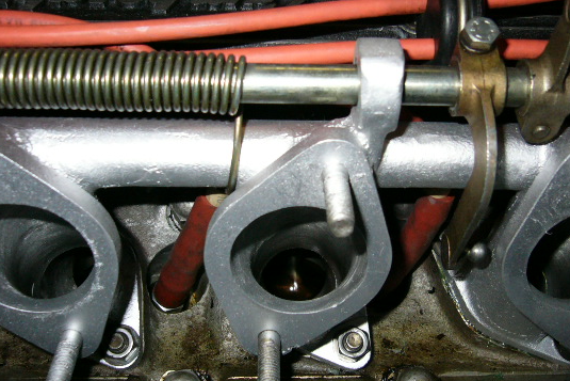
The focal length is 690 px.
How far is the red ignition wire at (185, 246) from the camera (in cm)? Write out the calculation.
Endpoints: (214, 193), (163, 309)
Real size ≈ 5.5 cm
Size in pixels = sqrt((214 - 163)^2 + (309 - 193)^2) = 127 px
Depth = focal length * real size / size in pixels = 690 * 5.5 / 127 = 29.9 cm
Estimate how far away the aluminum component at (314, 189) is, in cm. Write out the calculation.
Endpoints: (405, 66), (214, 294)
Real size ≈ 10.5 cm
Size in pixels = sqrt((405 - 214)^2 + (294 - 66)^2) = 297 px
Depth = focal length * real size / size in pixels = 690 * 10.5 / 297 = 24.4 cm
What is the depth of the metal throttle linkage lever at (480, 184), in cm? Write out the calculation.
Endpoints: (467, 27), (447, 269)
Real size ≈ 8.7 cm
Size in pixels = sqrt((467 - 447)^2 + (269 - 27)^2) = 243 px
Depth = focal length * real size / size in pixels = 690 * 8.7 / 243 = 24.7 cm
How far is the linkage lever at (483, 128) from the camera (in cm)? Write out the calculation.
Endpoints: (478, 17), (456, 265)
Real size ≈ 8.9 cm
Size in pixels = sqrt((478 - 456)^2 + (265 - 17)^2) = 249 px
Depth = focal length * real size / size in pixels = 690 * 8.9 / 249 = 24.7 cm
